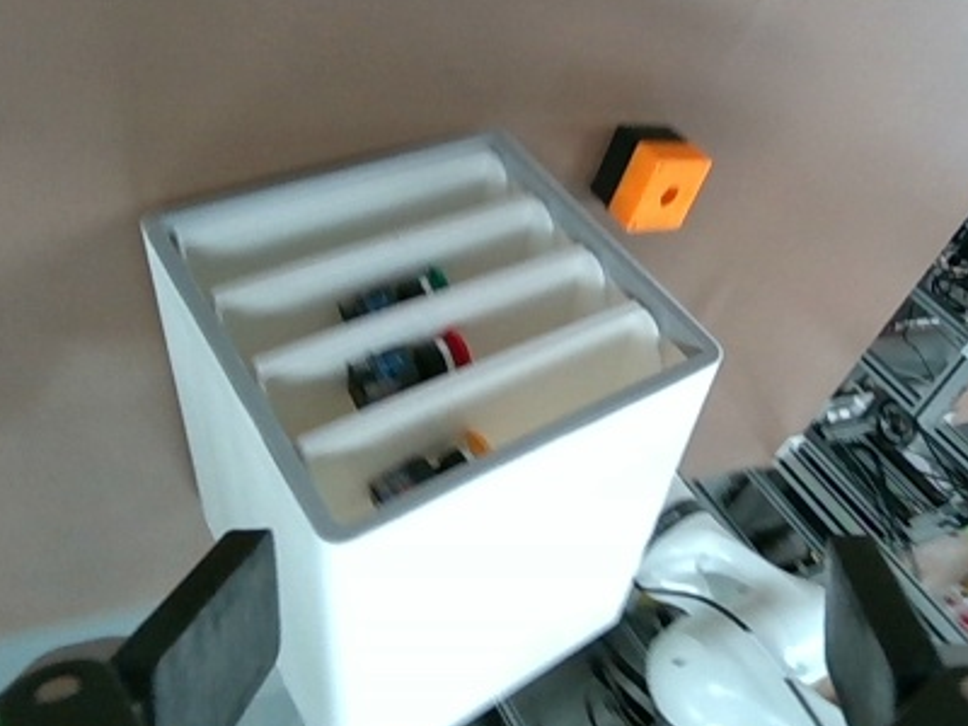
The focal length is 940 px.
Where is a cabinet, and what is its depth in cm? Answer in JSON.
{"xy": [470, 584], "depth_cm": 59.1}
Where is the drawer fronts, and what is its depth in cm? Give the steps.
Location: (548, 620)
Opposite edges: (338, 173), (568, 653)
Span in pixels = √((568 - 338)² + (653 - 173)²) = 532 px
Physical span ≈ 42.8 cm
Depth = focal length · physical span / span in pixels = 940 · 42.8 / 532 = 75.6 cm
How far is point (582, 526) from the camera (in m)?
0.640
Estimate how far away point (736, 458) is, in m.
1.582
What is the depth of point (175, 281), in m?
0.587
